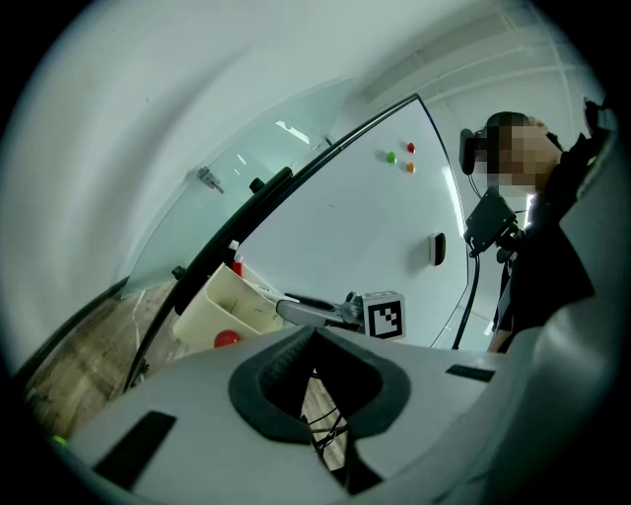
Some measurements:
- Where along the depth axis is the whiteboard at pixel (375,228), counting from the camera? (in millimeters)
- 321 mm
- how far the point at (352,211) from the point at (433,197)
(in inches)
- 13.1 in
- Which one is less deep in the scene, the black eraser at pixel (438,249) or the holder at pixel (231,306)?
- the holder
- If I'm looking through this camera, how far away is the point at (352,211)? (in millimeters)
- 291 mm
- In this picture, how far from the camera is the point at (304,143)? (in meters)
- 1.242 m
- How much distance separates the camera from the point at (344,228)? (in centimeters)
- 29.2 cm
